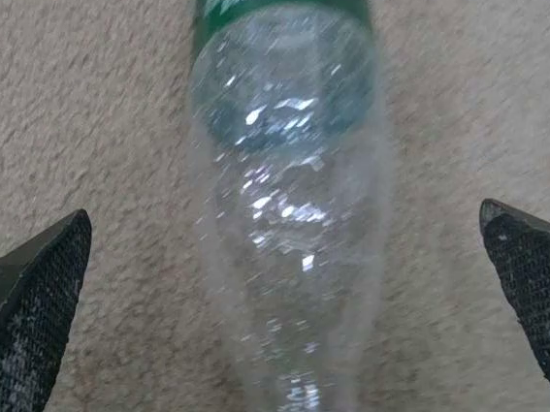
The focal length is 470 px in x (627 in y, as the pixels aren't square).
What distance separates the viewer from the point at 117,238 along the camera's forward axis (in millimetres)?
162

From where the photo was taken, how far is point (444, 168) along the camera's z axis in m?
0.187

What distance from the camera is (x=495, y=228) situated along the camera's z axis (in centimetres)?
12.5

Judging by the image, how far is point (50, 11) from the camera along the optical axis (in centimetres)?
18.8

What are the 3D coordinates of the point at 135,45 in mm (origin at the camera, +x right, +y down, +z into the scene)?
(-56, -48, 188)

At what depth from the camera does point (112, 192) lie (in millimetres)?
167

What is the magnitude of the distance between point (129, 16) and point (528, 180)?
0.166m

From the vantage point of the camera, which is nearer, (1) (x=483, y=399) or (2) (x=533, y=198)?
(1) (x=483, y=399)

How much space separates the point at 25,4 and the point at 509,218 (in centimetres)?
18.4

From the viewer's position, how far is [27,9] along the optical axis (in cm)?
18.7

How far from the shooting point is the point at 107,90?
0.591ft

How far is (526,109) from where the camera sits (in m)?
0.202

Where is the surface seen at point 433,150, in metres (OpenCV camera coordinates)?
(0.062, -0.016, 0.189)

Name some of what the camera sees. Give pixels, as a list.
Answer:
- small clear plastic bottle (282, 191)

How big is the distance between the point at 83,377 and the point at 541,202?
0.172 m

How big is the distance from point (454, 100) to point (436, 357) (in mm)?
82

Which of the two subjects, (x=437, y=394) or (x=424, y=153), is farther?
(x=424, y=153)
